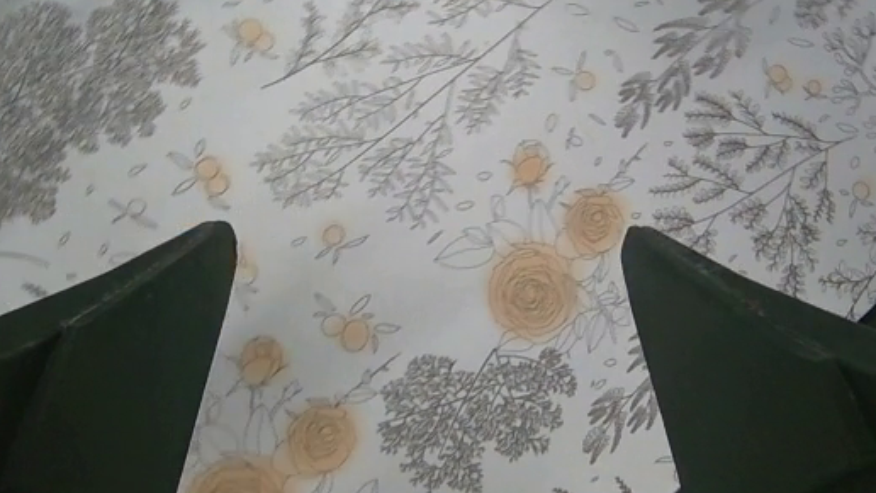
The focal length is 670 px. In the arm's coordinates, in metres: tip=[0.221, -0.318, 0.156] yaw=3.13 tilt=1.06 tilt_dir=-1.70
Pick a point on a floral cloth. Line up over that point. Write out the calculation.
Floral cloth: pixel (486, 9)
Going straight down, the gripper lands at: (365, 257)
Offset right in the image ~ 0.051 m
Offset up in the image ~ 0.111 m
Image right, in the arm's axes = (cos(yaw), sin(yaw)) = (cos(3.13), sin(3.13)) = (-1.000, 0.012)
Image up, in the arm's axes = (-sin(yaw), cos(yaw)) = (-0.012, -1.000)
Move = offset right * image right + offset up * image up = 0.051 * (-1.000, 0.012) + 0.111 * (-0.012, -1.000) = (-0.052, -0.110) m
New position = tip + move = (0.221, -0.318) + (-0.052, -0.110) = (0.169, -0.428) m
Length of the move = sqrt((-0.052)**2 + (-0.110)**2) = 0.122 m
Lined up before the move (within 0.02 m)? 0.122 >= 0.02, so no
